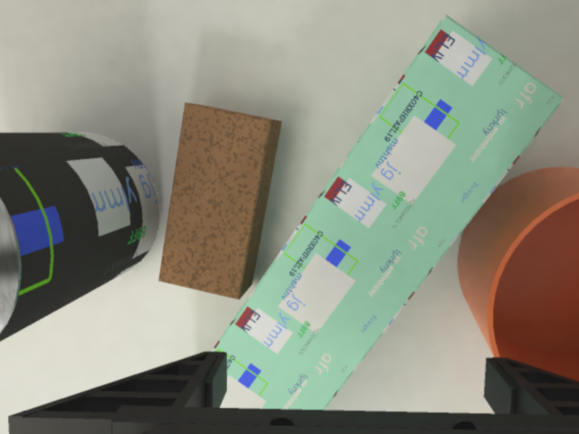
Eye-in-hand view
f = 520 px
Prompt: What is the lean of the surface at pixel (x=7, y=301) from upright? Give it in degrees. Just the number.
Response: 45

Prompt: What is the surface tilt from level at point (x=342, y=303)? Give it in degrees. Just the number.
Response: 0

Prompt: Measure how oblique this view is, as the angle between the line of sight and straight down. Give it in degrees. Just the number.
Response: 14

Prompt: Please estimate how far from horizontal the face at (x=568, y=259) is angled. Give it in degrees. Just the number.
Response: 0

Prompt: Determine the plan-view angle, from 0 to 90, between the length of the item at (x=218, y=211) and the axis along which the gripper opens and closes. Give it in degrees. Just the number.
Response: 80

